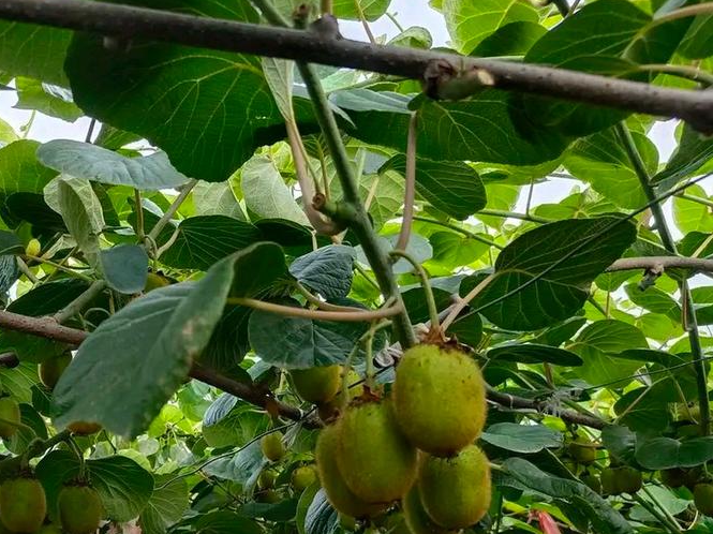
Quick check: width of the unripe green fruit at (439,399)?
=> 50 millimeters
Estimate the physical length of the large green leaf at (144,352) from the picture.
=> 138 millimeters
